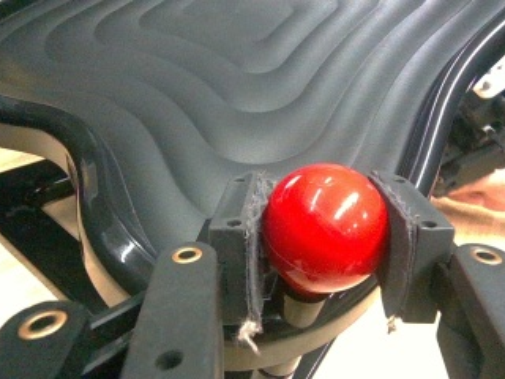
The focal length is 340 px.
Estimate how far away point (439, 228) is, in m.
0.074
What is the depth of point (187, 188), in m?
0.152
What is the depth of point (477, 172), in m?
0.251
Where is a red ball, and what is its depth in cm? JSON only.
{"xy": [324, 217], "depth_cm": 8.1}
